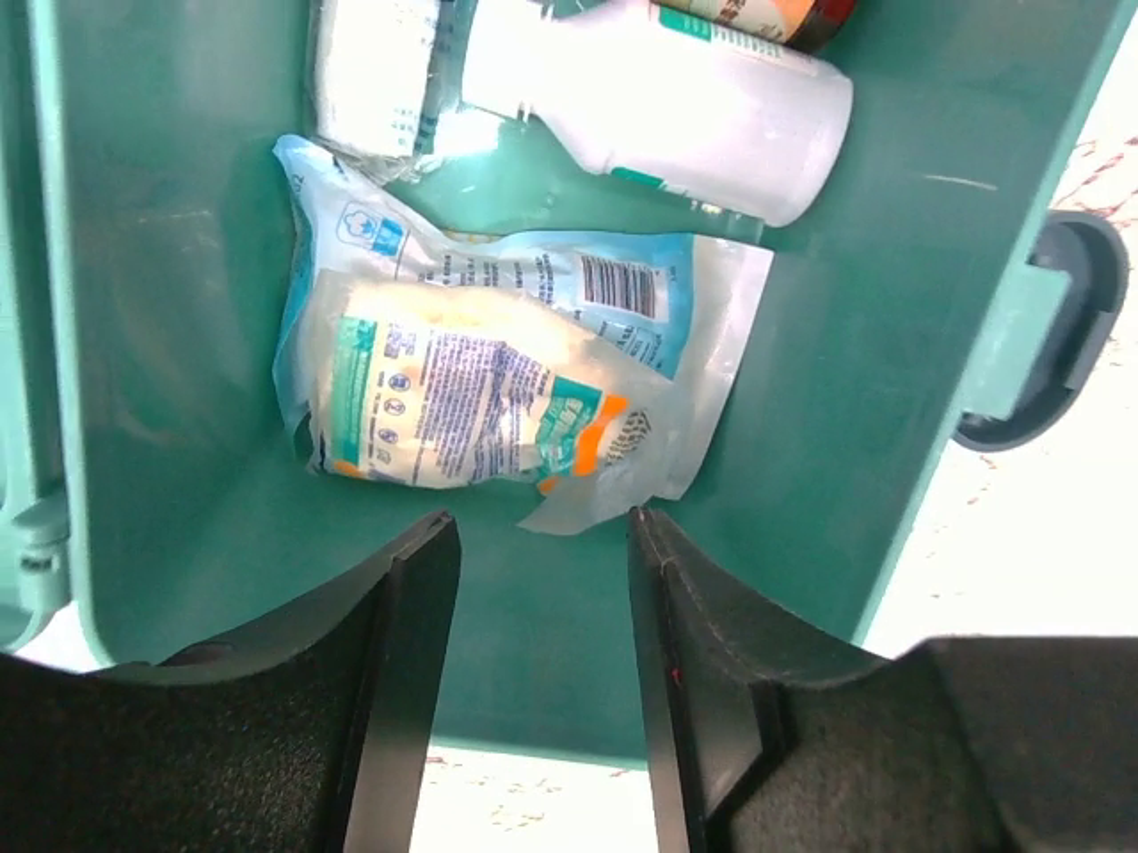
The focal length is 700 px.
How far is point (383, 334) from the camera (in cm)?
17.6
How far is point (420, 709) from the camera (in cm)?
11.2
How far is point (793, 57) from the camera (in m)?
0.181
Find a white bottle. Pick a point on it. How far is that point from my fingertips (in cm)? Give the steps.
Where the fingertips would meet: at (541, 522), depth: about 14.9 cm
White bottle: at (665, 98), depth: about 17.4 cm
Ahead = object depth - fingertip depth = 17.4 - 14.9 = 2.5 cm
Right of the fingertips: about 3.0 cm
Down from the fingertips: about -10.3 cm
Total distance = sqrt(ahead^2 + right^2 + down^2) = sqrt(2.5^2 + 3.0^2 + (-10.3)^2) = 11.0 cm
